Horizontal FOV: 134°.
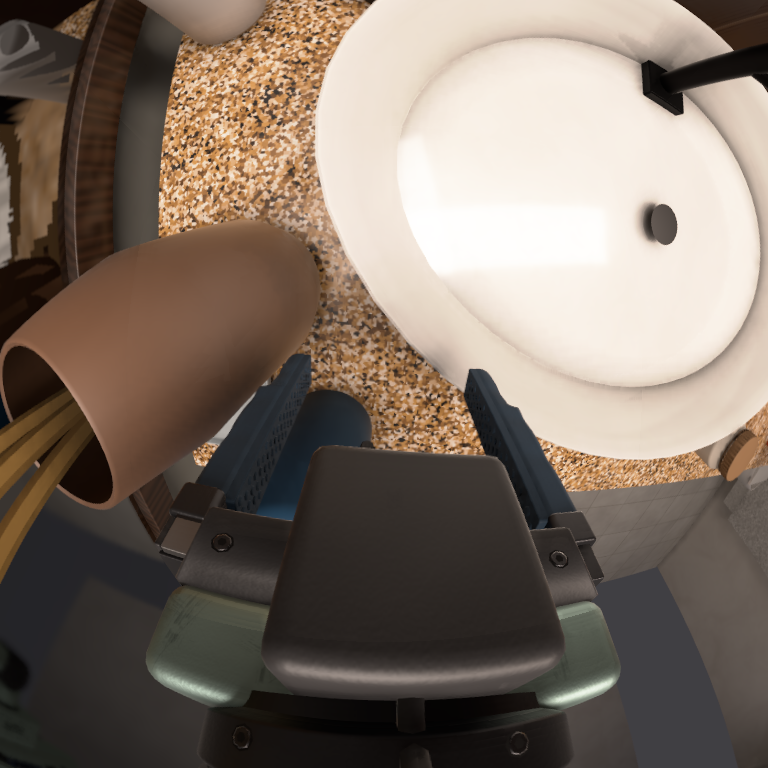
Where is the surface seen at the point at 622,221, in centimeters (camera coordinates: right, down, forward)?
(21.8, -14.9, 21.9)

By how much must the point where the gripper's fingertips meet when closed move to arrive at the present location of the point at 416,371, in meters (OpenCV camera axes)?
(0.027, -0.007, 0.129)

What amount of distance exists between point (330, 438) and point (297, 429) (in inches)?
1.14

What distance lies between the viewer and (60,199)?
0.14 meters

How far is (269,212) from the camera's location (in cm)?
23.4

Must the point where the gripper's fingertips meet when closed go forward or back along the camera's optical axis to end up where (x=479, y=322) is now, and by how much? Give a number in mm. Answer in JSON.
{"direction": "forward", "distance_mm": 91}

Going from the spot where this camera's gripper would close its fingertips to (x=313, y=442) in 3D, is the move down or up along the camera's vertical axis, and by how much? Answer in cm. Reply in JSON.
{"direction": "down", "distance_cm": 4.6}

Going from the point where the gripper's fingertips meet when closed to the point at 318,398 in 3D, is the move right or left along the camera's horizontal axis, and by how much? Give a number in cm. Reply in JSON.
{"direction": "left", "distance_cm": 6.1}

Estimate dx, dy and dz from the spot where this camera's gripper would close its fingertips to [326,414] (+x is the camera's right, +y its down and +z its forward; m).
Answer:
(-0.050, 0.029, 0.095)

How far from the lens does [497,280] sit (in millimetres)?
253

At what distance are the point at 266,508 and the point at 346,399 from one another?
13.9 cm

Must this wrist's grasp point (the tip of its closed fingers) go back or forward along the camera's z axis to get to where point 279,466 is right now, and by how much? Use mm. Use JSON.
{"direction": "forward", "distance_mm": 40}

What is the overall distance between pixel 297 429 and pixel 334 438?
0.03 meters

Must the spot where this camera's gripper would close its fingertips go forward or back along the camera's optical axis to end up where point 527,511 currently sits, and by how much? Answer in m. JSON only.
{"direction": "back", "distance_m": 0.085}

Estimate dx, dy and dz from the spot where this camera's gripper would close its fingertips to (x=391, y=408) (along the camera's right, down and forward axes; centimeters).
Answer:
(0.4, 2.8, 14.7)

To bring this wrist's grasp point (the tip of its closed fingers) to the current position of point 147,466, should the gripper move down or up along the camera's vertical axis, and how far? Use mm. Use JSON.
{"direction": "down", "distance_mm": 32}

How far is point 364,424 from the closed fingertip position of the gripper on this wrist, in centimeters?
12.8

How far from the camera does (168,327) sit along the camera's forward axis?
0.09m

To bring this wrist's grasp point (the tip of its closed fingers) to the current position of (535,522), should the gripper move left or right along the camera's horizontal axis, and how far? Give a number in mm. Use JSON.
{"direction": "right", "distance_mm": 39}

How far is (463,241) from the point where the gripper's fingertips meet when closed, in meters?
0.14
